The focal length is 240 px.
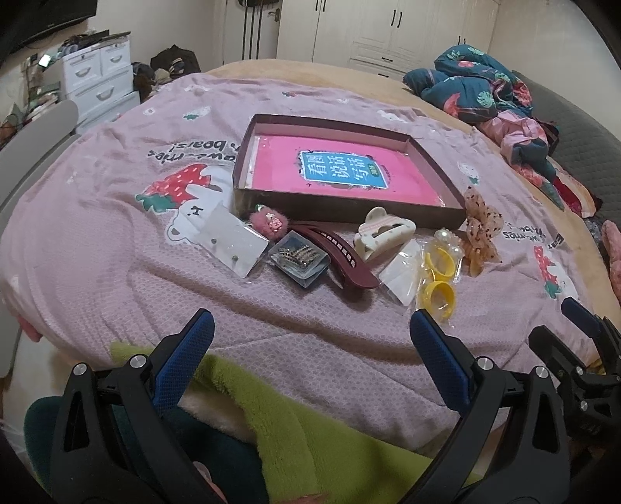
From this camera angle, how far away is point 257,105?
1.513 feet

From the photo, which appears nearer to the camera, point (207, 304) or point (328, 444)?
point (328, 444)

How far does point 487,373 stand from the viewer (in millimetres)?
55

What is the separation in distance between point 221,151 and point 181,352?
0.32 meters

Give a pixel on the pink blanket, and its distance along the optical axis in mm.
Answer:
(116, 248), 192 mm

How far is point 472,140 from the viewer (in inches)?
24.12

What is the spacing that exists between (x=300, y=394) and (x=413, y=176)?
1.190 feet

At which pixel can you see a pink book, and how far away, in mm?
(341, 170), 332 mm

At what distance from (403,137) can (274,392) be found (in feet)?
1.54

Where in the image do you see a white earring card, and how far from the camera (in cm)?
(233, 242), 20.6 cm

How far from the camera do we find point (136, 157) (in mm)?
297

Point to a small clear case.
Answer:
(299,261)

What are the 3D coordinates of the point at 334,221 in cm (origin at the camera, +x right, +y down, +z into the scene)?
(2.6, -2.8, 25.9)

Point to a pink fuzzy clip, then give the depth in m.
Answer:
(269, 223), 0.212 m

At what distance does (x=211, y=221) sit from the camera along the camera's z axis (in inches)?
8.41

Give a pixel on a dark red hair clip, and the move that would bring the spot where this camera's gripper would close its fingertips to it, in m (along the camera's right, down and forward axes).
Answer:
(341, 254), offset (0.028, -0.029, 0.079)

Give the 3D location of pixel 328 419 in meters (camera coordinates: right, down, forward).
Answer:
(0.011, 0.110, 0.123)

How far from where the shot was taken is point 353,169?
33.9 centimetres

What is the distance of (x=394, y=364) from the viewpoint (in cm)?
16.8

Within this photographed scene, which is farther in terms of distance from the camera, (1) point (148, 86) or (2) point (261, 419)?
(1) point (148, 86)

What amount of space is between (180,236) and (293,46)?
106.73 inches

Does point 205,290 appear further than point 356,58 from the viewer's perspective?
No

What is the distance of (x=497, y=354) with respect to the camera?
0.16 metres
